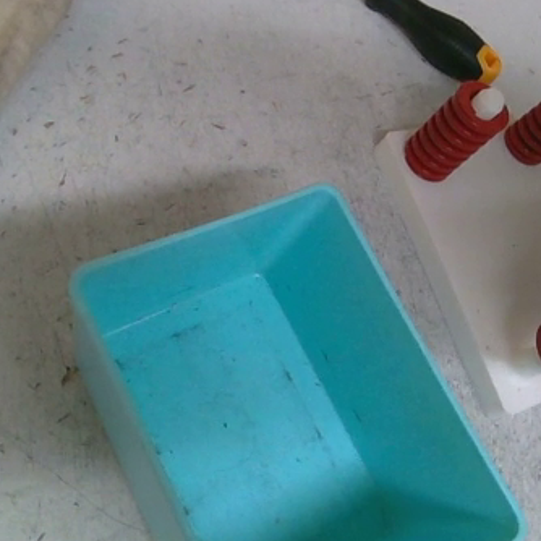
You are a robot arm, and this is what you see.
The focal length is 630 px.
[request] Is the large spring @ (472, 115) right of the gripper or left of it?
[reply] Right.
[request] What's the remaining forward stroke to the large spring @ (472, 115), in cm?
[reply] ~23.1 cm.
